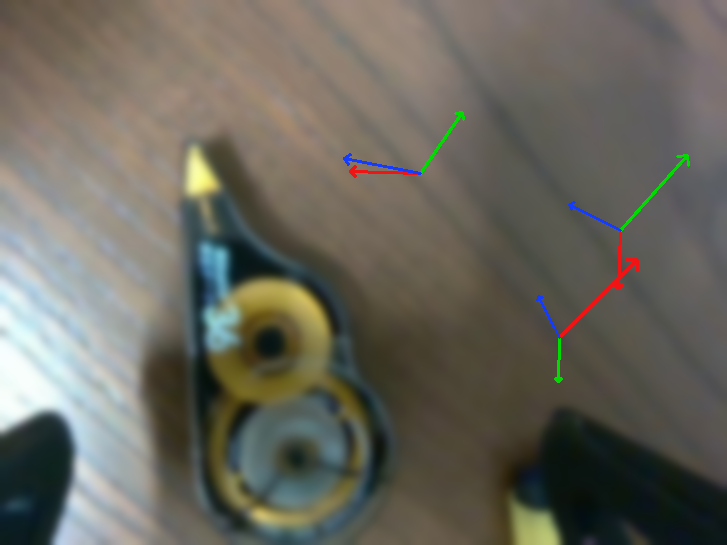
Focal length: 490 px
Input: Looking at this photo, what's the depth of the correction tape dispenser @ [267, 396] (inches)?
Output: 5 inches
